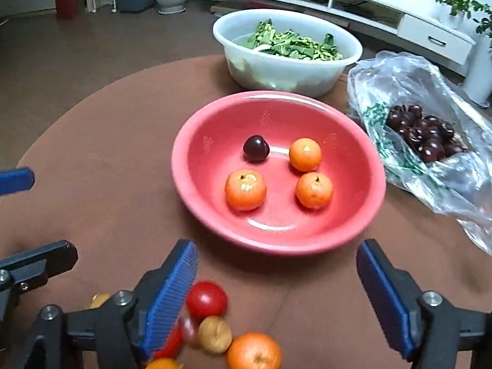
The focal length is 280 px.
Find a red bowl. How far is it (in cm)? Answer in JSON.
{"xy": [226, 220], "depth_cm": 19.3}
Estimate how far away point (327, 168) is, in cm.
30.4
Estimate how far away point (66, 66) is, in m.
1.303
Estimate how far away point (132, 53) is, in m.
1.423
